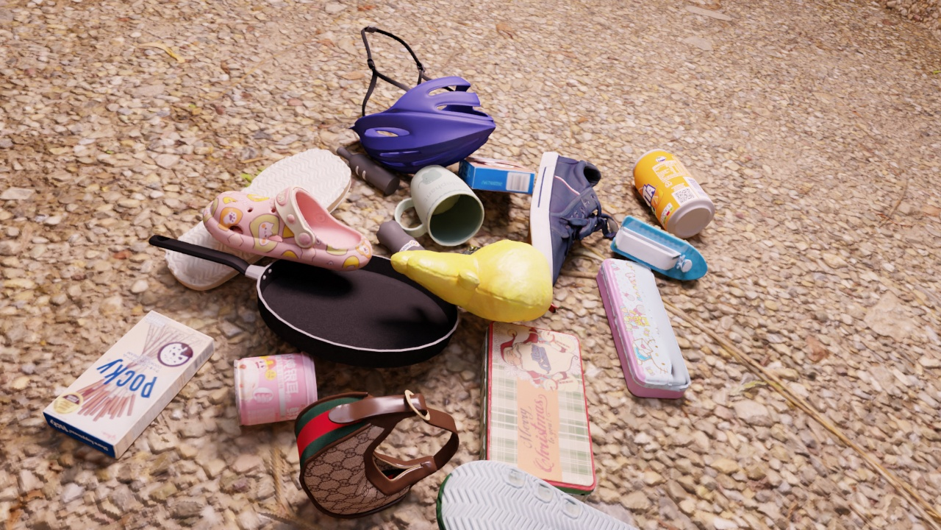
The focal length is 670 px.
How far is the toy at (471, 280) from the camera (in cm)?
76.9
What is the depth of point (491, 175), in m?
0.97
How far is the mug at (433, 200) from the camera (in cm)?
93.4
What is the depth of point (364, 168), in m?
0.99
